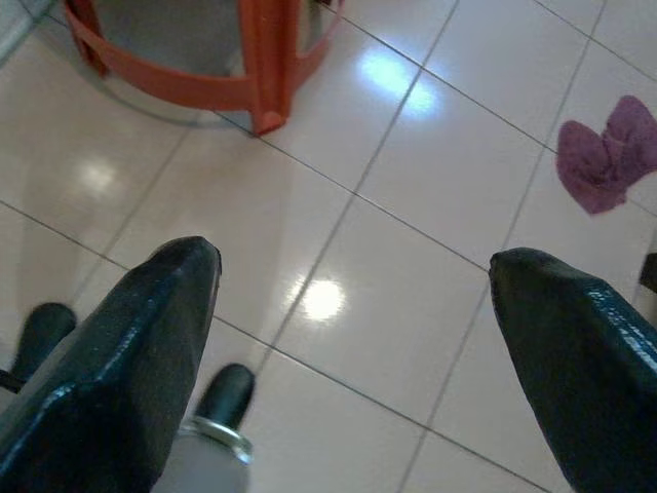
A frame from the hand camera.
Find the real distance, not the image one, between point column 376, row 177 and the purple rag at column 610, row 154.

Best guess: 52.6 cm.

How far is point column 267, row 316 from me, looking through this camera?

Depth: 66.3 cm.

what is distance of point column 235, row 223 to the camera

Depth: 68.2 cm.

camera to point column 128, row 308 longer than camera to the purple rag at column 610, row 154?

No.

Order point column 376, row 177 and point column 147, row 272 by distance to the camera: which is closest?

Looks like point column 147, row 272.

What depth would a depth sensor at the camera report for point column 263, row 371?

The camera is 62.6 cm from point column 263, row 371.

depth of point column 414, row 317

71.6 cm or so.

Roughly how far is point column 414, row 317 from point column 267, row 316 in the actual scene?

Roughly 25.1 cm in a straight line.

